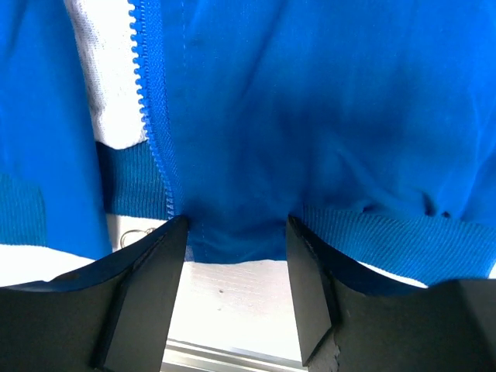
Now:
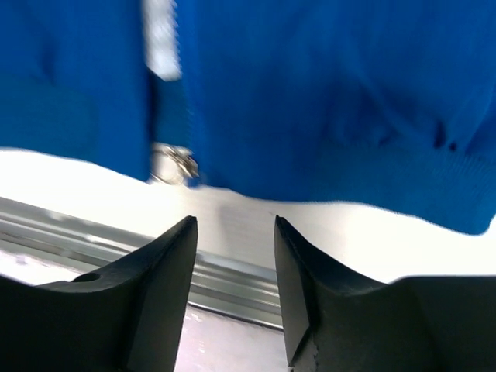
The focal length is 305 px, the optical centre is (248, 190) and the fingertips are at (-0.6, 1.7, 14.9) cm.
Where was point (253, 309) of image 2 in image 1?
out of view
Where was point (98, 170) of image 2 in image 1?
[54, 255]
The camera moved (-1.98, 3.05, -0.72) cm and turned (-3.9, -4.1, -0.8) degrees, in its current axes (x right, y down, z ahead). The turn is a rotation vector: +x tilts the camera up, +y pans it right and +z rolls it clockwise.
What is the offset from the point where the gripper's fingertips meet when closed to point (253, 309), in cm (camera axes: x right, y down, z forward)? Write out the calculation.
Same point in image 1: out of view, so can't triangulate
Depth by eye ≈ 21.6 cm
Right of the camera = (x − centre x) × depth / focal length = (253 − 248) × 21.6 / 305 = 0.4 cm
Down from the camera = (y − centre y) × depth / focal length = (309 − 190) × 21.6 / 305 = 8.4 cm
From the fingertips = (right, down, depth) − fingertips = (0.4, 8.4, 21.6) − (-0.6, 1.7, 14.9) = (1.0, 6.7, 6.7) cm
Between the fingers? no
